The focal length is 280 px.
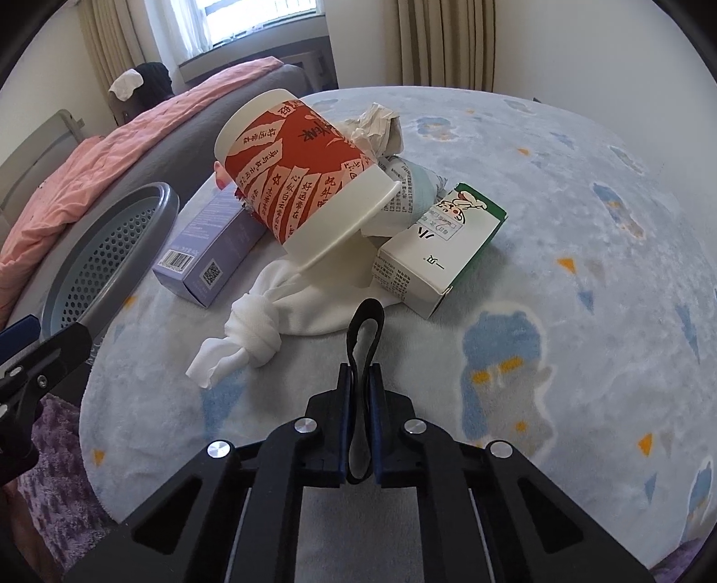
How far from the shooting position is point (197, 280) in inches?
5.90

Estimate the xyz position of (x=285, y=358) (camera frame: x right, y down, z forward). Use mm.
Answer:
(-38, 34, 138)

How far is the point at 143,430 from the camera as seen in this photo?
0.116 meters

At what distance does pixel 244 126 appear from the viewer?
0.102 meters

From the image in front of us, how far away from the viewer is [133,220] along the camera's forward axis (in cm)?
31.9

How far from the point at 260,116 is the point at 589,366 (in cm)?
20.7

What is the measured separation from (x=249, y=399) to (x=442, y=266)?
0.114 m

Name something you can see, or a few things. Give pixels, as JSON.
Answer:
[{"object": "black loop strap", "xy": [367, 324]}]

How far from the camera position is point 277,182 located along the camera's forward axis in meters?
0.109

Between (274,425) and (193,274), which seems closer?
(274,425)

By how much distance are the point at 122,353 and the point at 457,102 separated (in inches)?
20.81

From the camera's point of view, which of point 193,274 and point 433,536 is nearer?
point 433,536

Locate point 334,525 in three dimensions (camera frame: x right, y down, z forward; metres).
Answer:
(-0.011, 0.099, 0.088)

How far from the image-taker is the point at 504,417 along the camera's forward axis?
10.6cm

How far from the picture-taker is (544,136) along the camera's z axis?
274 mm

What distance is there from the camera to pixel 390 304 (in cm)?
14.8

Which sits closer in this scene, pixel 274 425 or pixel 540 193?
pixel 274 425

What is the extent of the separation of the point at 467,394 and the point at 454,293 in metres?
0.057
